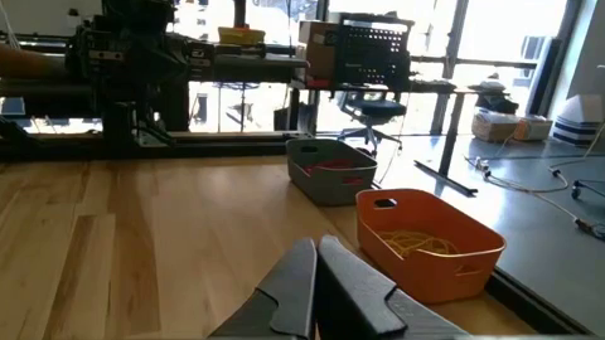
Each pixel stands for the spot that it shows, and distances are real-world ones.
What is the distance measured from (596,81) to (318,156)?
5.250 m

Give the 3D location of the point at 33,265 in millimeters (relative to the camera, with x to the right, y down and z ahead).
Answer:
(-264, 93, 381)

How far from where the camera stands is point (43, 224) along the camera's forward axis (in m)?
0.456

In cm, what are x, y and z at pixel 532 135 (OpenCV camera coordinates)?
(257.8, -38.6, 474.5)

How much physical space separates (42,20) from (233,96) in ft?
4.687

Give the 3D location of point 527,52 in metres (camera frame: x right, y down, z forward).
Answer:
(2.456, -1.288, 4.647)

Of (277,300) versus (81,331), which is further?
(81,331)

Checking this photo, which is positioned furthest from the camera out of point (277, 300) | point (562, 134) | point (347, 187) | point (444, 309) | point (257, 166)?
point (562, 134)

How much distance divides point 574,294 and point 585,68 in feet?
11.954

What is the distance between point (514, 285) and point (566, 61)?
5244mm

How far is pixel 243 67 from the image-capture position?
4.046ft

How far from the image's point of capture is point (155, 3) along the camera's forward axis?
0.534m

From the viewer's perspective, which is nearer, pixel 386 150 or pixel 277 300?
pixel 277 300

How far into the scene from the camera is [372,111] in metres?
3.640

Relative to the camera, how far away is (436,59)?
4.090 m

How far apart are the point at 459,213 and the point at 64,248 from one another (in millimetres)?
427

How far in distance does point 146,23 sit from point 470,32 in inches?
171.46

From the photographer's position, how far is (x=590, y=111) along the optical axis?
463.7 cm

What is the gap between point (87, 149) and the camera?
2.221ft

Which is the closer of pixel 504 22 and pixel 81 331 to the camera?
pixel 81 331

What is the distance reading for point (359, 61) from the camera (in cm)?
251.9

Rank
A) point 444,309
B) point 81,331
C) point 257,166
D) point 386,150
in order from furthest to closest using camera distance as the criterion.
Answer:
point 386,150
point 257,166
point 444,309
point 81,331

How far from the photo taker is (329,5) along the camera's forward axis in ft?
11.751
